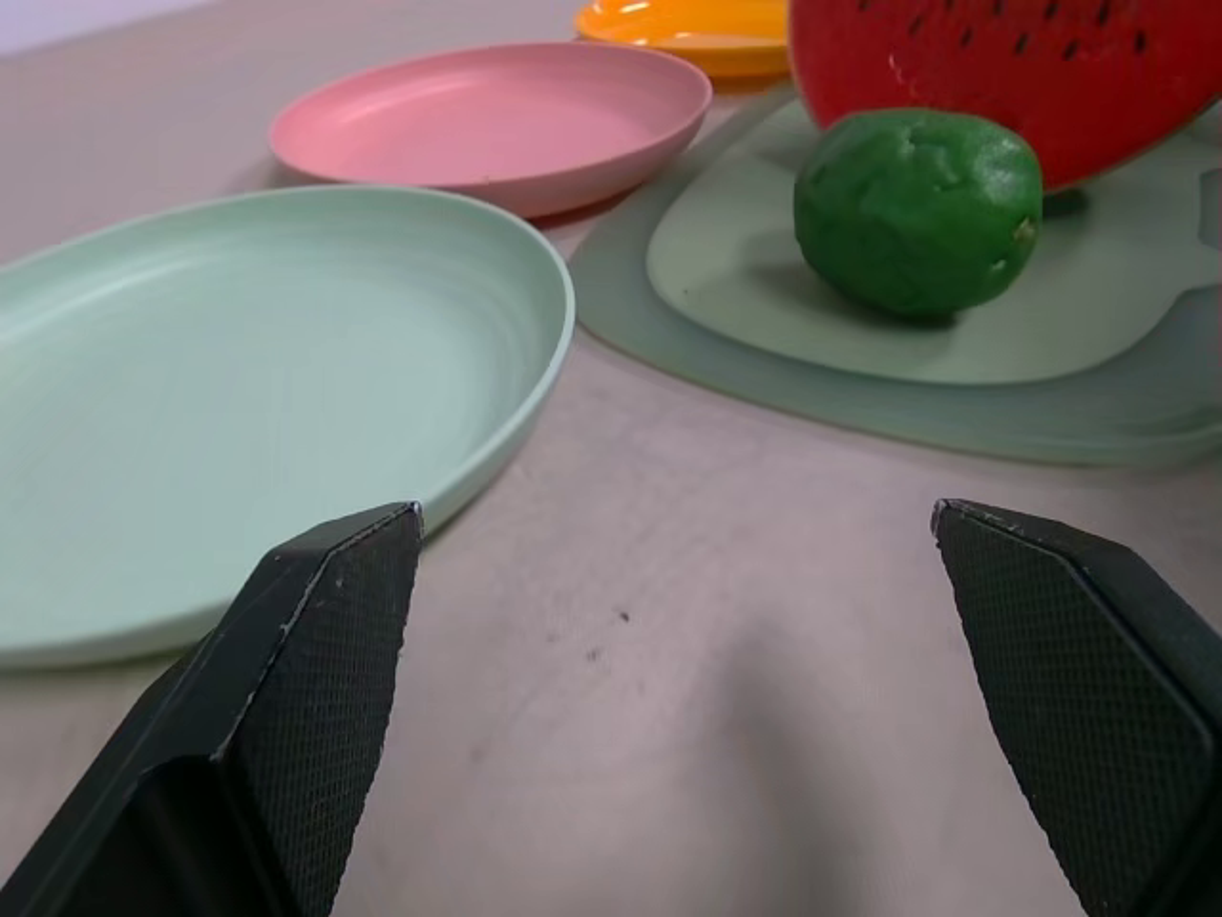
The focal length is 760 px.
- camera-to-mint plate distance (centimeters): 21
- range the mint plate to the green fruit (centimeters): 19
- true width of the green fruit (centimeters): 6
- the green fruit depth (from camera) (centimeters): 18
